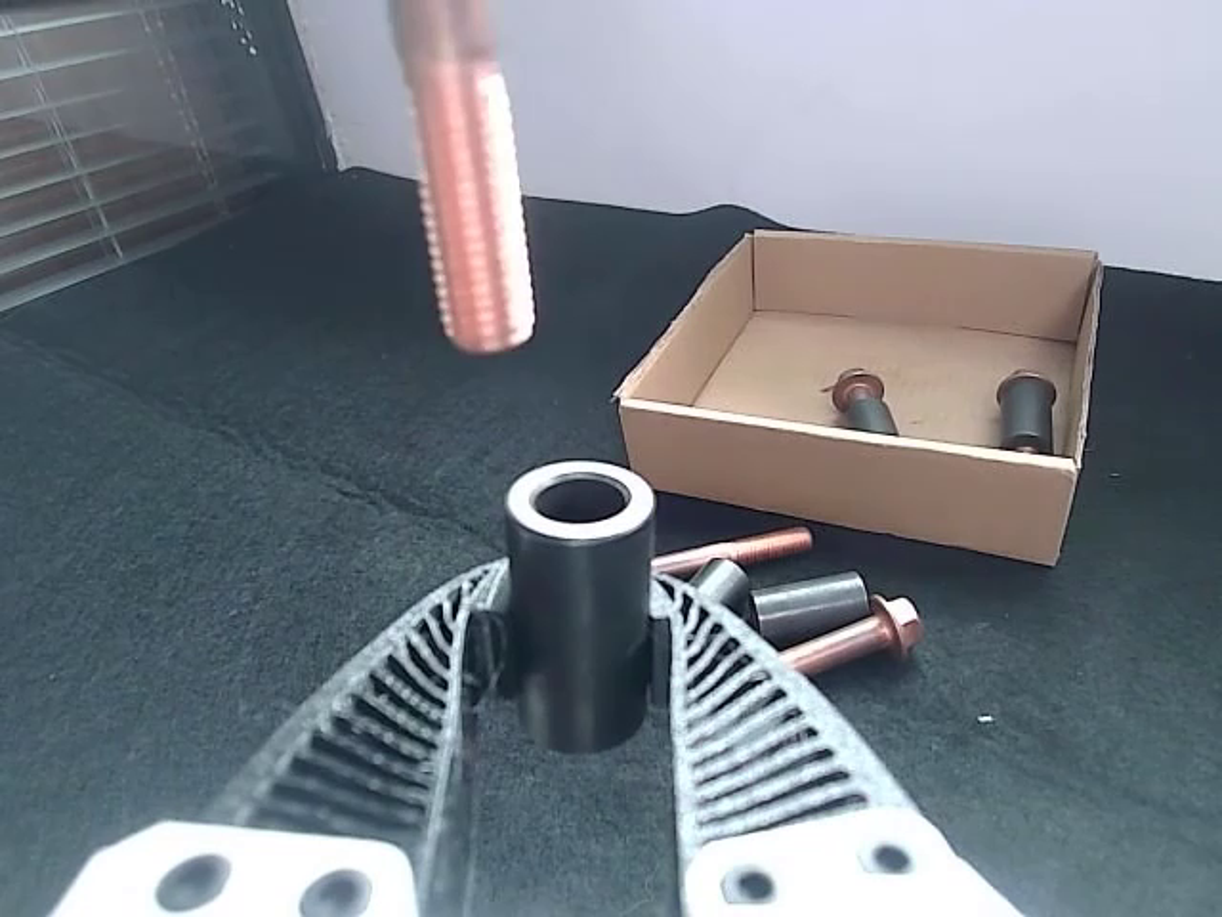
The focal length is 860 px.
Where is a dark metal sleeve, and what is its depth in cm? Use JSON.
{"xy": [579, 711], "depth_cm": 12.4}
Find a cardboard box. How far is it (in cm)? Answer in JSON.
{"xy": [728, 415], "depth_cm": 30.1}
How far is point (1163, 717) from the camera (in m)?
0.240
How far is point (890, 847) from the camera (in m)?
0.079
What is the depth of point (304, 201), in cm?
70.6
